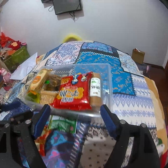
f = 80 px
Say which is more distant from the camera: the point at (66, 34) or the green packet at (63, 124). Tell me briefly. Probably the point at (66, 34).
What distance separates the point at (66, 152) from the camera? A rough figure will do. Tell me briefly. Maybe 13 centimetres.
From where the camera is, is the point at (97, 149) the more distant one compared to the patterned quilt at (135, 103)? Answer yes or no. no
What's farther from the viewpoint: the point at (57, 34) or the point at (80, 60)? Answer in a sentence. I'd go with the point at (57, 34).
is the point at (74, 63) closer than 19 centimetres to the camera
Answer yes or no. no
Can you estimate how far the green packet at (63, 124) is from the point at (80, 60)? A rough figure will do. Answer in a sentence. I get 31 centimetres.
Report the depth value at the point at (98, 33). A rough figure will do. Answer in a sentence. The camera is 106 centimetres from the point at (98, 33).
